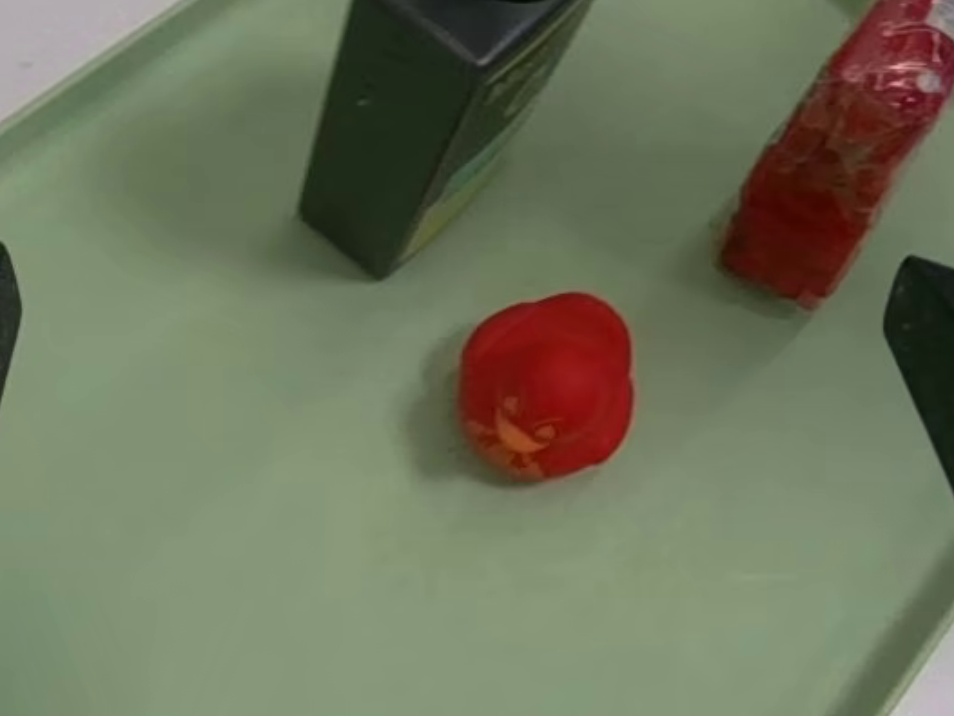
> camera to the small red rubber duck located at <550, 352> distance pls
28.0 centimetres
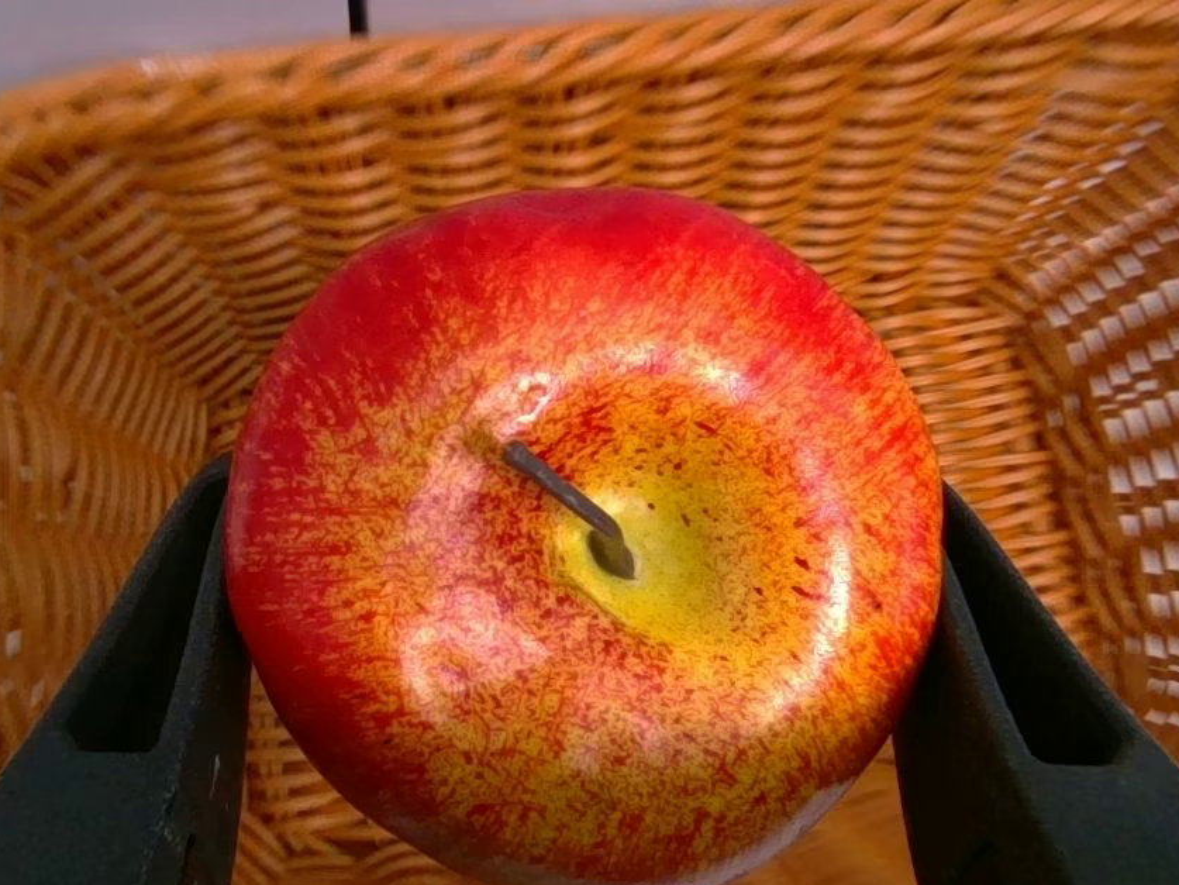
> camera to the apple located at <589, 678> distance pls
7.9 centimetres
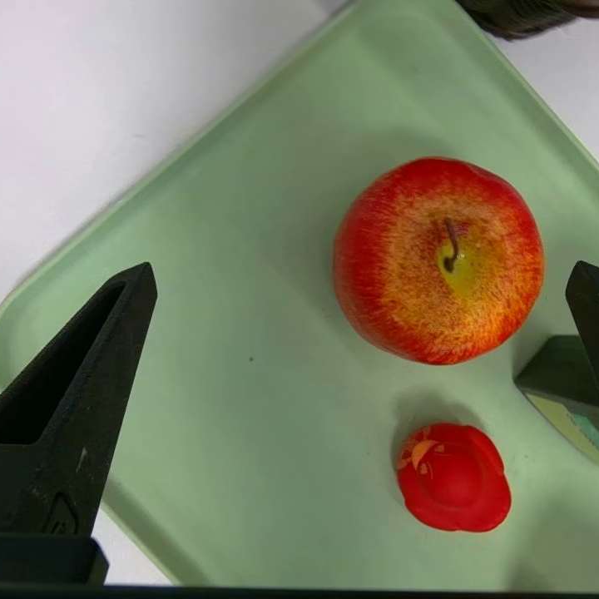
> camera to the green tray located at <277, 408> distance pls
24.3 centimetres
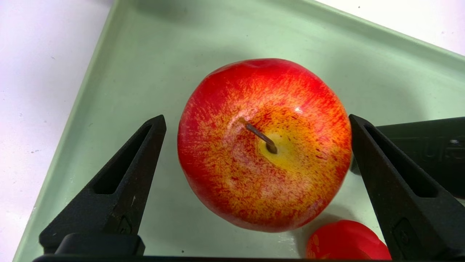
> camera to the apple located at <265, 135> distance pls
9.3 centimetres
